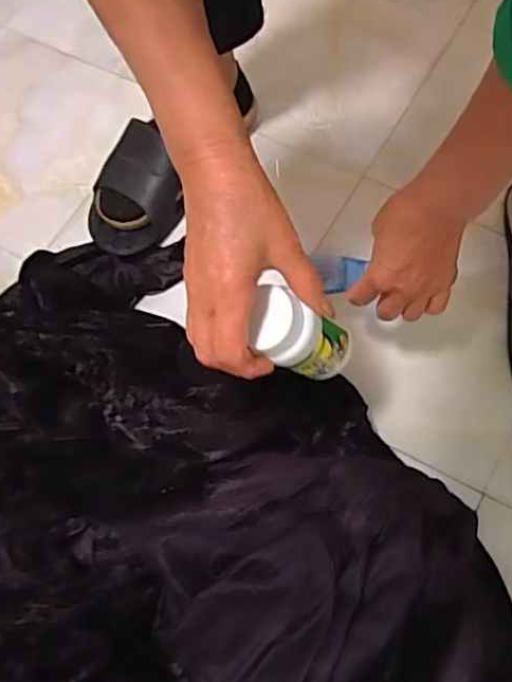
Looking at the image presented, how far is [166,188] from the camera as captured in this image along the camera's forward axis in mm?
762

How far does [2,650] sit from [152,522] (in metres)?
0.178

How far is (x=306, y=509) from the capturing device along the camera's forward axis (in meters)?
0.513

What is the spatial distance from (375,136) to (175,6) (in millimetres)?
489

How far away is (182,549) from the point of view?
1.632 ft

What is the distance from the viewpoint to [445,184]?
43.2cm

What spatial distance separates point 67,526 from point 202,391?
17.4 cm

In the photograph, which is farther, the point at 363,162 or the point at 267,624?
the point at 363,162

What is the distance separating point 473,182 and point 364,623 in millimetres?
361

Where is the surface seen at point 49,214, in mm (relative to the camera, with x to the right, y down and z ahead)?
(-255, -153, 818)

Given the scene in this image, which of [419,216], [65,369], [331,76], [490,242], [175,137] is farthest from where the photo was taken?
[331,76]

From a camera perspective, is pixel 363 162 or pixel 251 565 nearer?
pixel 251 565

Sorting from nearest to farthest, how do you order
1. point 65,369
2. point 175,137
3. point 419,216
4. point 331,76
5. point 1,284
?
point 175,137
point 419,216
point 65,369
point 1,284
point 331,76

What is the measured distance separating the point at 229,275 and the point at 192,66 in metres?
0.119

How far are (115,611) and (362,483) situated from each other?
0.251 metres

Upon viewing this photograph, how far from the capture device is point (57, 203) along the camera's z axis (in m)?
0.823

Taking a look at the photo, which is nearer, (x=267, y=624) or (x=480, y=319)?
(x=267, y=624)

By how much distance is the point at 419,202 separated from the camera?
0.461 m

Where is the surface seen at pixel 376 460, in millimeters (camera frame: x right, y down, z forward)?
(120, 120, 577)

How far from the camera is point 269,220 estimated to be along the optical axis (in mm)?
393

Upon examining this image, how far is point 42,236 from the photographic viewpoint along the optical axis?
803 millimetres

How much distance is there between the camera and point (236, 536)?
499 millimetres

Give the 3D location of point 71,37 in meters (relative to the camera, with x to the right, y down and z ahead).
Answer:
(-0.255, -0.423, 0.954)
